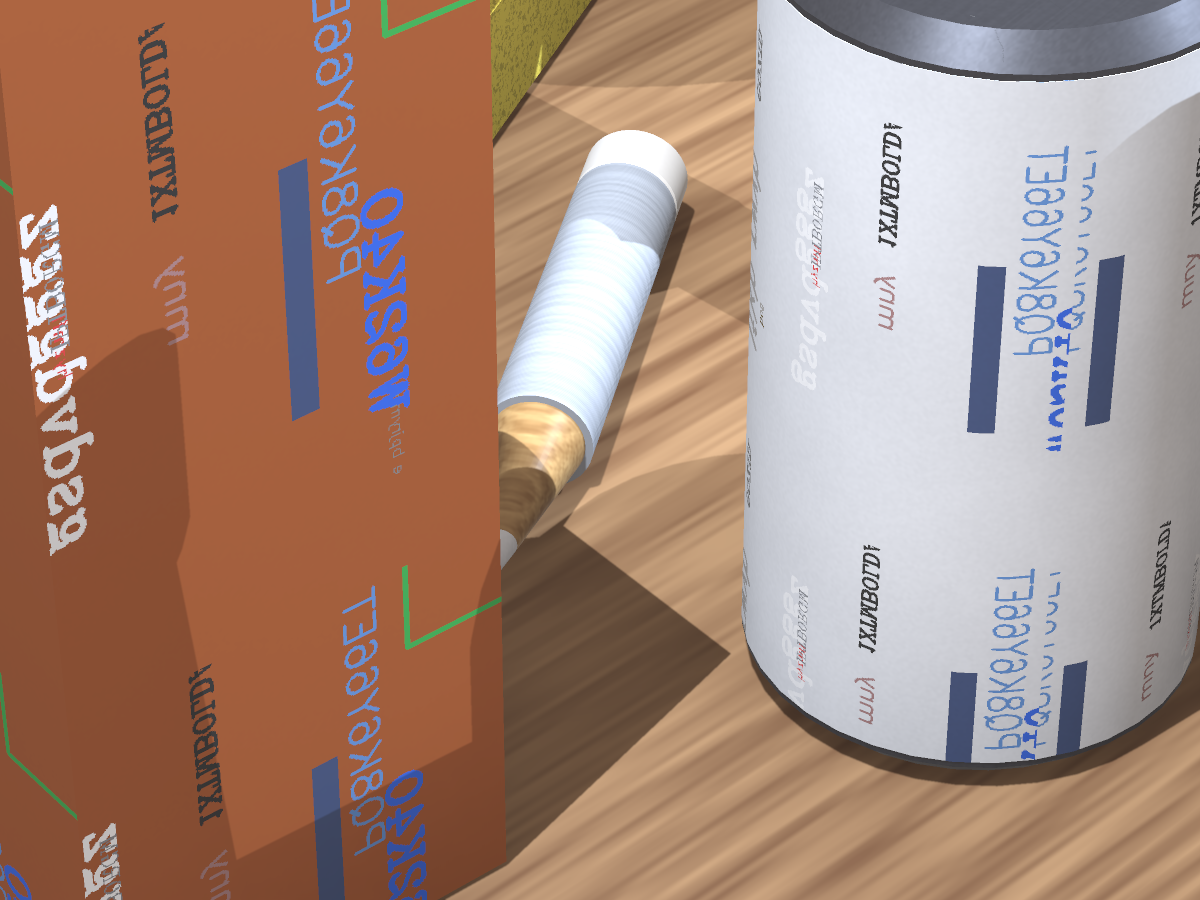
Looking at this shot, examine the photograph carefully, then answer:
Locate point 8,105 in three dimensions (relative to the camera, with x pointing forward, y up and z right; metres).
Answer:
(0.452, 0.037, -0.064)

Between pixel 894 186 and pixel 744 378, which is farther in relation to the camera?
pixel 744 378

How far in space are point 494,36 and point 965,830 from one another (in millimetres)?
187

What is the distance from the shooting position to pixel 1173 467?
0.567m

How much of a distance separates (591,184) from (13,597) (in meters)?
0.200

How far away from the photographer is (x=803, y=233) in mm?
549

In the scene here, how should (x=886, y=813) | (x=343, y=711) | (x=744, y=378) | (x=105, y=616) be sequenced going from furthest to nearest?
1. (x=744, y=378)
2. (x=886, y=813)
3. (x=343, y=711)
4. (x=105, y=616)

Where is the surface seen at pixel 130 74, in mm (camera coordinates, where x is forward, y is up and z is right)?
(462, 41, -52)

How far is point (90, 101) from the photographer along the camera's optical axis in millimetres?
460

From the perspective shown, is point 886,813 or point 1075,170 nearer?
point 1075,170

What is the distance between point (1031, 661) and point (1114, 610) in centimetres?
1.3

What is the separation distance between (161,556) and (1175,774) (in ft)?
0.538

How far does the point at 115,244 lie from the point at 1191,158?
0.474 ft

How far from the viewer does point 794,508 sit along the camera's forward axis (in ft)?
1.892

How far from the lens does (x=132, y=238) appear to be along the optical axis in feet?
1.554

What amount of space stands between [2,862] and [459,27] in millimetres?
128

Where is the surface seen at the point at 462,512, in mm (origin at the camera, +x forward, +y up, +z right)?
(535, -8, -17)

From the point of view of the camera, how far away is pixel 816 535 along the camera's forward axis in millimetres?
575

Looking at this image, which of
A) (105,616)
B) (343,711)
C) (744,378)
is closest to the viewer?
(105,616)

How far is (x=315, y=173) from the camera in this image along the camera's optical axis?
0.488 metres

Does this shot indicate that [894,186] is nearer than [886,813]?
Yes

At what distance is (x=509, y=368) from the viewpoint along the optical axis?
0.645 meters

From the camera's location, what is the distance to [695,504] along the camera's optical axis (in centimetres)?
64.1
